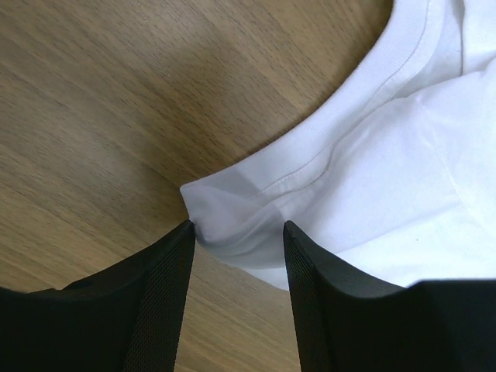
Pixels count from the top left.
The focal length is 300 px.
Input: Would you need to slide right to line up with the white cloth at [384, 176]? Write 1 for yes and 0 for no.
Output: 1
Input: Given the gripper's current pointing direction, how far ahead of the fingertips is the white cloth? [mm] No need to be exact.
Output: 22 mm
